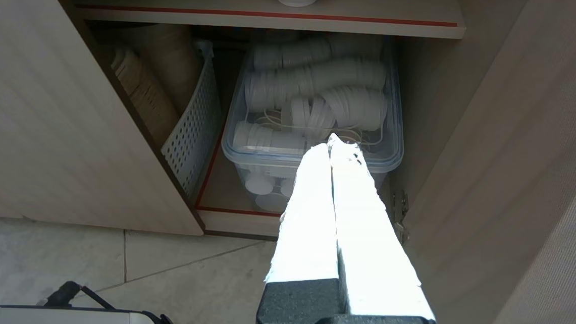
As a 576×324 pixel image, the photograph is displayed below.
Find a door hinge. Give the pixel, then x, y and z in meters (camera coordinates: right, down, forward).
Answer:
(401, 216), at (0.212, 0.103, 0.601)

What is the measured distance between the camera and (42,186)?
24.09 inches

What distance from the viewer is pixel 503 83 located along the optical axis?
0.953ft

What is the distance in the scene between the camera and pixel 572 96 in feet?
0.692

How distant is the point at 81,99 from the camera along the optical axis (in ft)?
1.302

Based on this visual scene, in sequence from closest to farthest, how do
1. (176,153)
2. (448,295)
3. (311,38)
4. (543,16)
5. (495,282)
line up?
(543,16)
(495,282)
(448,295)
(176,153)
(311,38)

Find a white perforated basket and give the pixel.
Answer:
[194, 123]

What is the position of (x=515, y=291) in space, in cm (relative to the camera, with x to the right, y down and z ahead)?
(20.0, 11.4, 27.2)

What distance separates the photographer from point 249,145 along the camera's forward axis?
1.818ft

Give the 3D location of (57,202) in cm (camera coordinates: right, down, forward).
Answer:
(-46.2, 8.2, 66.8)

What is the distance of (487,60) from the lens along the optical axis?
321mm

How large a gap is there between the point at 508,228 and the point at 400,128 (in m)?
0.297

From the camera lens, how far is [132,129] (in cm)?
43.6

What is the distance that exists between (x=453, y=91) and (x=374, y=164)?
0.530ft

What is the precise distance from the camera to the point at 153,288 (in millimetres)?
719

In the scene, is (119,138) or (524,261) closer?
(524,261)

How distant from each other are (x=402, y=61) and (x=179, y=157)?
482 millimetres

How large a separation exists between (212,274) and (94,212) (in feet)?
0.908
